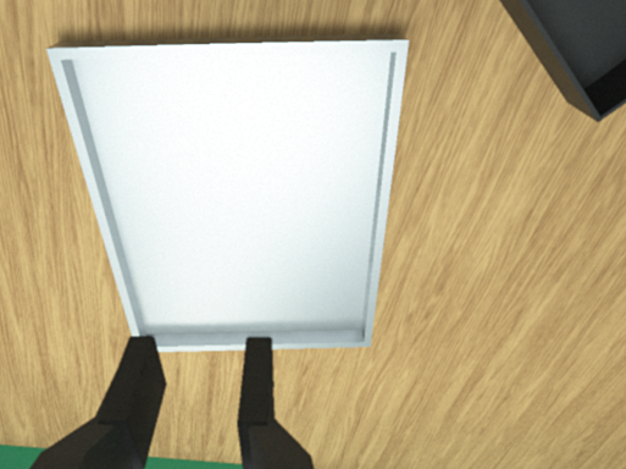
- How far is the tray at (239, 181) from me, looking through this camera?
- It's 38.3 centimetres away.
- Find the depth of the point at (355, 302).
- Its depth is about 47.2 centimetres.
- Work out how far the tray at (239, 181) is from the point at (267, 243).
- About 6.9 centimetres apart.
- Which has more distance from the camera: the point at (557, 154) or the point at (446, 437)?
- The point at (446, 437) is further away.
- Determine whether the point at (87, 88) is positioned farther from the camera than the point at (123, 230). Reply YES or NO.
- NO
